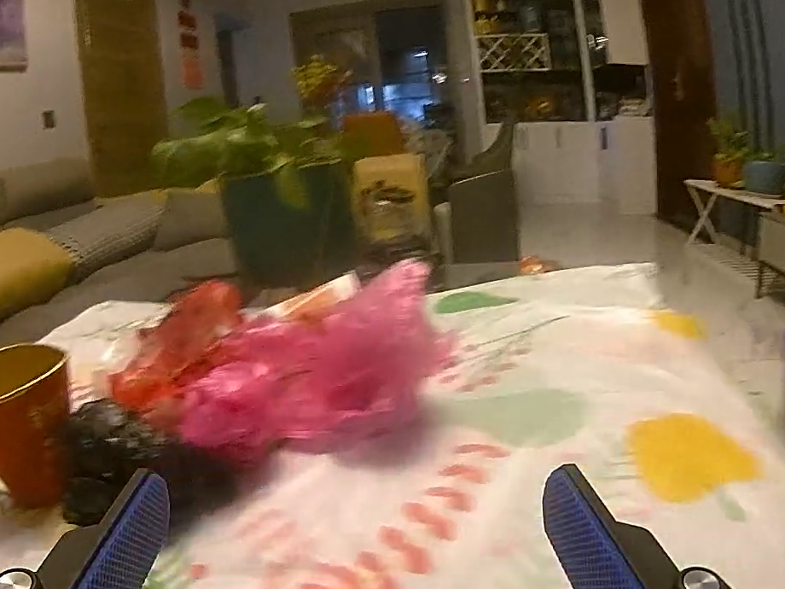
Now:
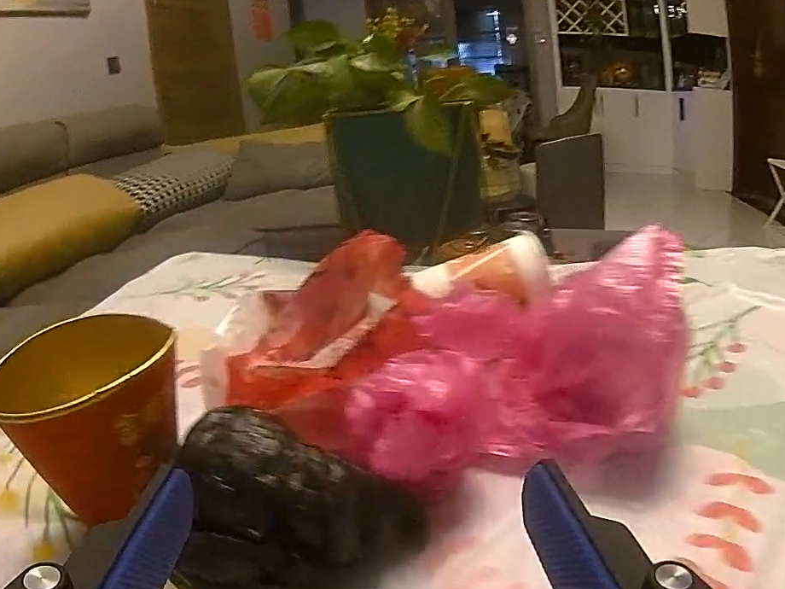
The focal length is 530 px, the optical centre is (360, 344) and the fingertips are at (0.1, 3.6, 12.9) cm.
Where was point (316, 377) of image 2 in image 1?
[165, 385]
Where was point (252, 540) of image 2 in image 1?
[106, 480]
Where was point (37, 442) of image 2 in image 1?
out of view
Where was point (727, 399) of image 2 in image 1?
[496, 390]
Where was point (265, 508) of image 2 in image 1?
[112, 459]
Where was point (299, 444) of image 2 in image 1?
[137, 420]
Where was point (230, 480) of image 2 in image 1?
[91, 441]
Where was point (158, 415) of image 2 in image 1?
[57, 410]
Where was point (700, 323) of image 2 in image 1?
[497, 334]
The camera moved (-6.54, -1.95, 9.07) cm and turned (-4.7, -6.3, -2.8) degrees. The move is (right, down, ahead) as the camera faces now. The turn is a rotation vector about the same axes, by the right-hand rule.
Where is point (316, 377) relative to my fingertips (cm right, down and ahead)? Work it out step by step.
Same point in image 1: (165, 385)
Lens distortion: too large to triangulate
Depth ≈ 22.9 cm
Right of the camera = (x − centre x) × depth / focal length = (316 − 360) × 22.9 / 530 = -1.9 cm
Down from the camera = (y − centre y) × depth / focal length = (377 − 344) × 22.9 / 530 = 1.4 cm
From the fingertips = (right, down, depth) − fingertips = (-1.9, 1.4, 22.9) − (0.1, 3.6, 12.9) = (-2.0, -2.2, 10.0) cm
Between the fingers? no
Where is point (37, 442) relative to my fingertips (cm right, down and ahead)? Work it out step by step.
Same point in image 1: out of view, so can't triangulate
Depth ≈ 15.9 cm
Right of the camera ≈ -11.4 cm
Down from the camera ≈ 3.4 cm
From the fingertips = (right, down, depth) − fingertips = (-11.4, 3.4, 15.9) − (0.1, 3.6, 12.9) = (-11.5, -0.2, 3.0) cm
Between the fingers? no
